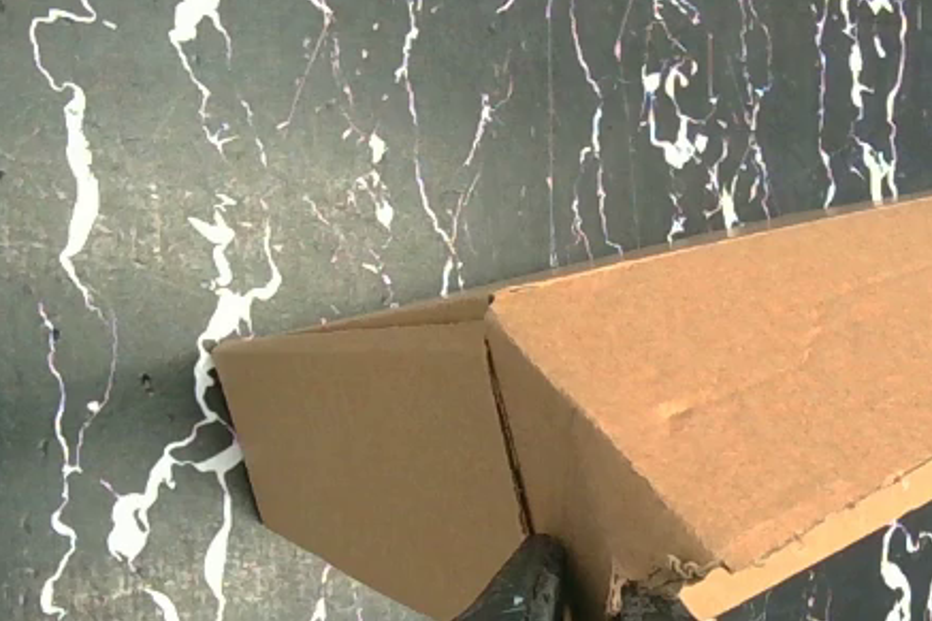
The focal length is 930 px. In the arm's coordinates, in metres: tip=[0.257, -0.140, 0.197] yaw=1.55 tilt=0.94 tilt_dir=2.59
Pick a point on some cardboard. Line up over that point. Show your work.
Cardboard: at (696, 406)
Spot straight below the gripper: (259, 447)
Error right in the image ≈ 0.000 m
Error up in the image ≈ 0.025 m
Image right, in the arm's axes = (cos(yaw), sin(yaw)) = (cos(1.55), sin(1.55)) = (0.021, 1.000)
Image up, in the arm's axes = (-sin(yaw), cos(yaw)) = (-1.000, 0.021)
Move = error right × image right + error up × image up = 0.000 × (0.021, 1.000) + 0.025 × (-1.000, 0.021) = (-0.025, 0.001) m
Target = tip + move = (0.257, -0.140) + (-0.025, 0.001) = (0.232, -0.139) m
Distance to move = √((-0.025)² + 0.001²) = 0.025 m
Lined up already (within 0.02 m)? 0.025 ≥ 0.02, so no
